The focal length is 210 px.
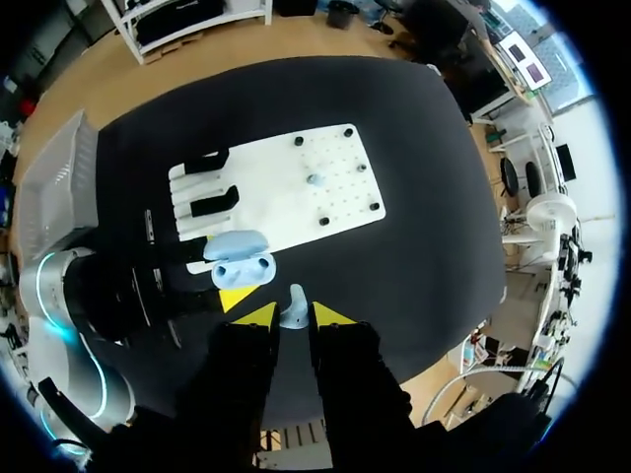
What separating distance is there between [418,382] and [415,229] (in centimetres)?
67.7

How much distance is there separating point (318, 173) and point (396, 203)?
134 mm

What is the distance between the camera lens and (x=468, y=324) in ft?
1.07

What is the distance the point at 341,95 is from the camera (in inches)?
12.14

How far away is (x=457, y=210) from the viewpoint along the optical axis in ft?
1.08

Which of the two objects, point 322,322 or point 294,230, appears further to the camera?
point 294,230

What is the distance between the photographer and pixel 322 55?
31.4 centimetres

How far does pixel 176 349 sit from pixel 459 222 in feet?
1.83

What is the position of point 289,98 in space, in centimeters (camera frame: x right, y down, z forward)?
(-2.2, -21.8, 29.5)

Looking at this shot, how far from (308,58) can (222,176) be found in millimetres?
292

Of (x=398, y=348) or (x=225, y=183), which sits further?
(x=398, y=348)

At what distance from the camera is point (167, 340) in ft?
0.80

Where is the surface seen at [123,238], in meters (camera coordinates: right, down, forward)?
(-0.287, 0.014, 0.244)

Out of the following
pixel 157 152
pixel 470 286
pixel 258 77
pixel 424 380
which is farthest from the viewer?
pixel 424 380

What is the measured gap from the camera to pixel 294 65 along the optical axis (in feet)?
0.99

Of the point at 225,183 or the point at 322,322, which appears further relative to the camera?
the point at 225,183

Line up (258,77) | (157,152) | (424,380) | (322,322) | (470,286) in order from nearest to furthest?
(322,322) < (157,152) < (258,77) < (470,286) < (424,380)

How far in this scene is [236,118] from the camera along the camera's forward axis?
0.28 meters

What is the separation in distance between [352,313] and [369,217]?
146mm

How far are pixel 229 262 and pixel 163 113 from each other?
1.050ft

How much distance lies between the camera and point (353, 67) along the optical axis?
1.046 feet

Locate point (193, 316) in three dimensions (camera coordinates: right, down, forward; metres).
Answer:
(-0.157, 0.126, 0.254)

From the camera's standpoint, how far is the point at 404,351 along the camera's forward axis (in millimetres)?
299
